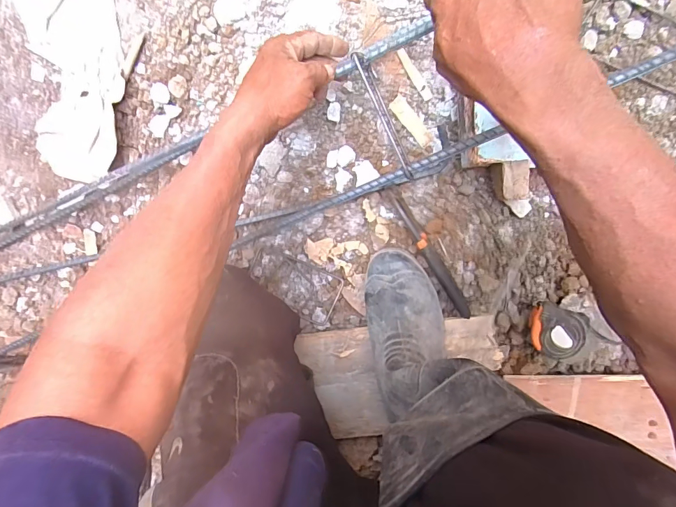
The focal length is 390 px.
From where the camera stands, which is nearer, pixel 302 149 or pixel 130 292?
pixel 130 292

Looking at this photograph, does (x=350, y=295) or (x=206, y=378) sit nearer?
(x=206, y=378)

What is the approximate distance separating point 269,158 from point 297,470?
41.5 cm

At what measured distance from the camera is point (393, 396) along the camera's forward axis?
464 millimetres

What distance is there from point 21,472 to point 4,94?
0.647 m

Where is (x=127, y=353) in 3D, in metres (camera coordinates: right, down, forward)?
(-0.126, 0.060, 0.234)

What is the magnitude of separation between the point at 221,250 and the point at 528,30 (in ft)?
0.844

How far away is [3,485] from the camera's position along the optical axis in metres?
0.167

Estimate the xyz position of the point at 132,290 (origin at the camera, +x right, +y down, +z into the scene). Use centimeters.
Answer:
(-12.7, 2.3, 24.0)

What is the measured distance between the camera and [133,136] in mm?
589

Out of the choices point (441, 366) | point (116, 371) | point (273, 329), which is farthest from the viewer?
point (273, 329)

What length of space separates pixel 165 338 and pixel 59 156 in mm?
479

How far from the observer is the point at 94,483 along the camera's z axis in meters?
0.184

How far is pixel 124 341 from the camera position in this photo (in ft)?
0.765

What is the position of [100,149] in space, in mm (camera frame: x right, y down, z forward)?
(-350, -153, 573)

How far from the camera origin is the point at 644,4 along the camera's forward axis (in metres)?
0.486

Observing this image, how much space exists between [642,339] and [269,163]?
0.463 m

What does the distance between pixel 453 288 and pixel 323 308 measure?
0.668 ft

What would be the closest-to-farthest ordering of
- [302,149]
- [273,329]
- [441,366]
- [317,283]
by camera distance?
[441,366]
[273,329]
[302,149]
[317,283]

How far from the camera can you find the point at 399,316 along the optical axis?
1.767ft

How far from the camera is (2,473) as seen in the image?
0.558ft

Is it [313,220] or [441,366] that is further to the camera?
[313,220]

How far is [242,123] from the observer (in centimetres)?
33.4
